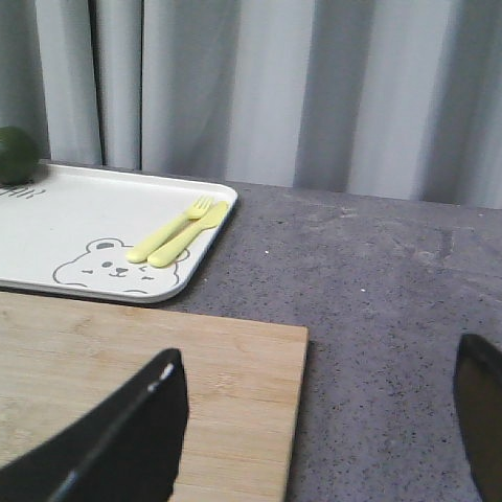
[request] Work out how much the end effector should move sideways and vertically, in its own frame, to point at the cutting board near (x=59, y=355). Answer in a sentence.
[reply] Move the gripper 7.3 inches to the left and 5.3 inches down.
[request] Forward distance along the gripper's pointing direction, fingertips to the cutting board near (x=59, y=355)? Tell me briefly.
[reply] 8.5 inches from the fingertips.
